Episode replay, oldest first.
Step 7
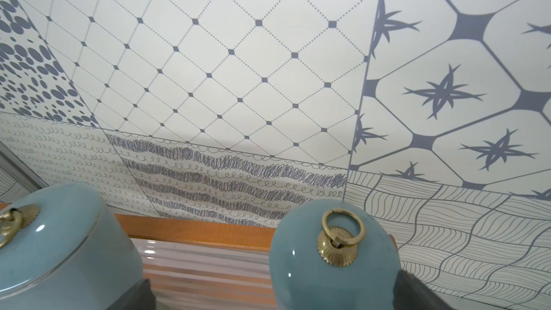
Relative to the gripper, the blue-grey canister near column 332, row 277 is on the right.
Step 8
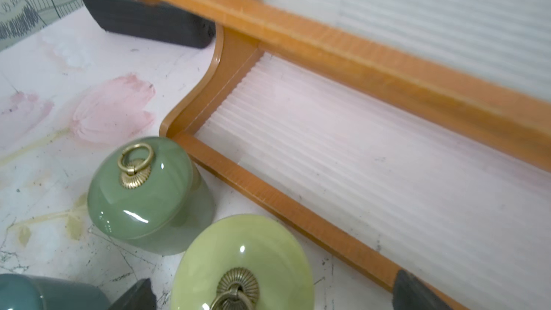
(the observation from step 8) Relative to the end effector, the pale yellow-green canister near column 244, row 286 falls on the left.
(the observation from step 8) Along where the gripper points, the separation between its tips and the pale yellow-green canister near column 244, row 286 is 2.2 centimeters.
